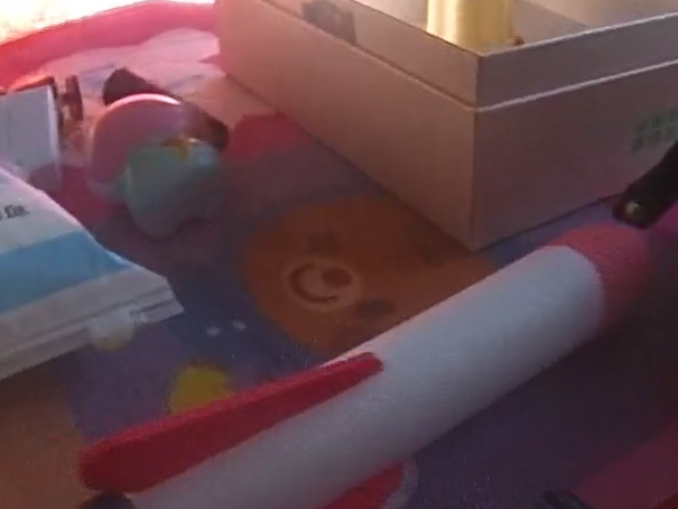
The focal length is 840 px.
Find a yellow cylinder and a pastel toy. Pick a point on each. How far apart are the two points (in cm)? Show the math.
Yellow cylinder: pixel (471, 6), depth ~ 37.3 cm
Pastel toy: pixel (163, 168), depth ~ 28.3 cm
Difference in the image plane ~ 15.4 cm
Depth difference = 37.3 - 28.3 = 9.0 cm
Distance = sqrt(difference in the image plane**2 + depth difference**2) = sqrt(15.4**2 + 9.0**2) = 17.8 cm
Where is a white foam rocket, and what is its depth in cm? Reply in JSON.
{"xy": [353, 392], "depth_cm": 16.9}
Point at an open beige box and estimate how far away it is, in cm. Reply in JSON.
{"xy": [510, 90], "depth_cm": 24.4}
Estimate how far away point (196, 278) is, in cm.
27.0
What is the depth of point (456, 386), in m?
0.187
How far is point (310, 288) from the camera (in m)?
0.263
